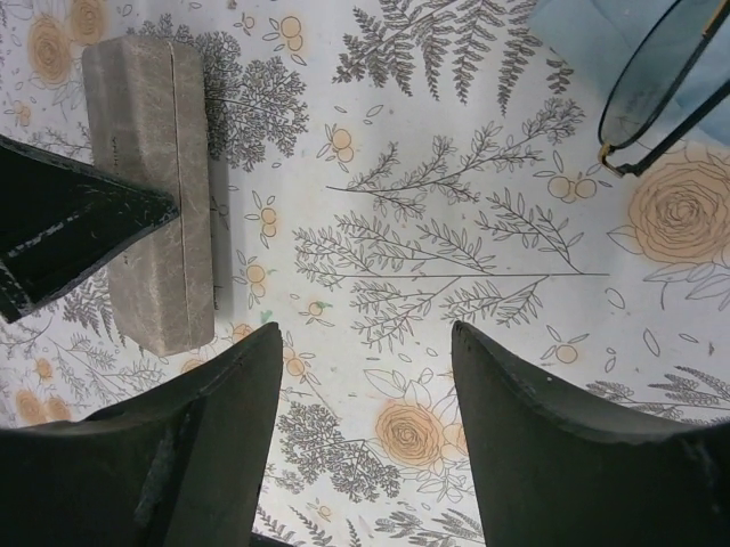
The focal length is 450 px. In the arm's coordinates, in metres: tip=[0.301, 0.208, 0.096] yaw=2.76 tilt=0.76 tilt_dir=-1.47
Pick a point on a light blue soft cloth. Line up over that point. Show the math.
Light blue soft cloth: pixel (597, 34)
Spot straight below the gripper: (433, 284)
Gap right in the image ≈ 0.065 m
Gap up in the image ≈ 0.107 m
Image right, in the arm's axes = (cos(yaw), sin(yaw)) = (cos(2.76), sin(2.76)) = (-0.928, 0.372)
Image up, in the arm's axes = (-sin(yaw), cos(yaw)) = (-0.372, -0.928)
Move = gap right * image right + gap up * image up = 0.065 * (-0.928, 0.372) + 0.107 * (-0.372, -0.928) = (-0.100, -0.075) m
Target = tip + move = (0.301, 0.208) + (-0.100, -0.075) = (0.201, 0.133) m
Length of the move = sqrt((-0.100)^2 + (-0.075)^2) = 0.125 m
Lined up before moving (within 0.02 m)? 0.125 >= 0.02, so no
